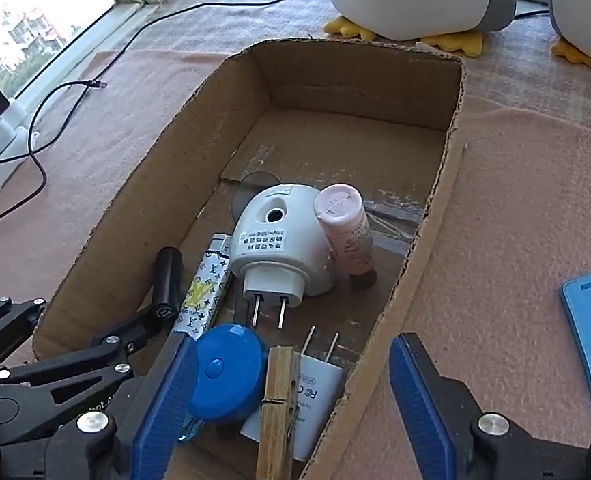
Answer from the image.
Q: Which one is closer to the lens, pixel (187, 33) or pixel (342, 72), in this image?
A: Pixel (342, 72).
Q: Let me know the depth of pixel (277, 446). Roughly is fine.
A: 158 millimeters.
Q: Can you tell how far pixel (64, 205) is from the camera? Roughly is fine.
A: 357 millimeters.
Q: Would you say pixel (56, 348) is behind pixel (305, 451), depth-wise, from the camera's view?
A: Yes.
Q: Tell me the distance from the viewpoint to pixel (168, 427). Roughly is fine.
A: 87 millimeters.
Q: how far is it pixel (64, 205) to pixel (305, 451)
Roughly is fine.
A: 318 millimeters.
